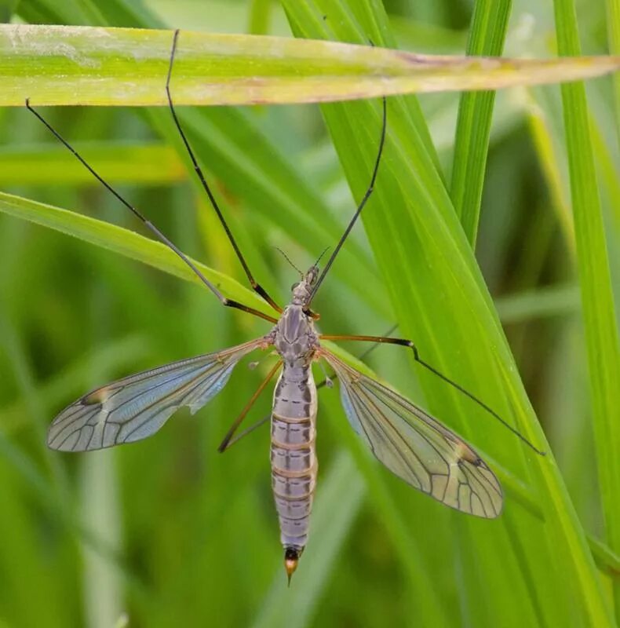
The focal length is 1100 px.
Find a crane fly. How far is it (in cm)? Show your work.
Position in the image: (293, 396)
Edge pixels: (26, 105), (501, 494)
Apparent size = √((501 - 26)² + (494 - 105)²) = 614 px
True size ≈ 4.8 cm
Depth = focal length × true size / apparent size = 1100 × 4.8 / 614 = 8.6 cm
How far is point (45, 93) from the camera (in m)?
0.065
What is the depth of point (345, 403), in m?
0.083
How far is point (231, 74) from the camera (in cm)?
6.3
